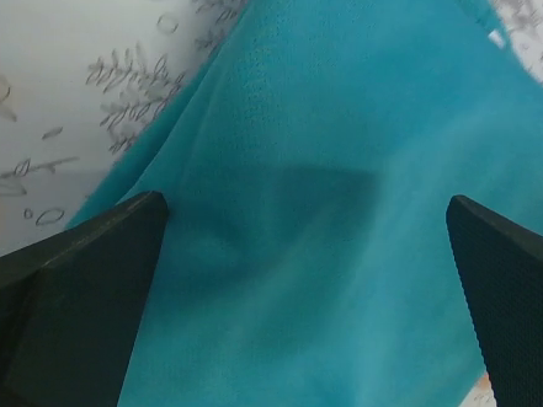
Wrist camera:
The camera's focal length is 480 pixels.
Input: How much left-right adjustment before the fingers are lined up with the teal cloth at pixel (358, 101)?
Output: I'd say 0.7 in right.
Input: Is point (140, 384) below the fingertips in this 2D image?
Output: Yes.
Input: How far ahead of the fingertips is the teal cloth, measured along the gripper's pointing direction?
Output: Still 1.3 in.
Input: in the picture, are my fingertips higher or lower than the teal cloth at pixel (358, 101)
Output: In the picture, the fingertips appear lower than the teal cloth at pixel (358, 101).
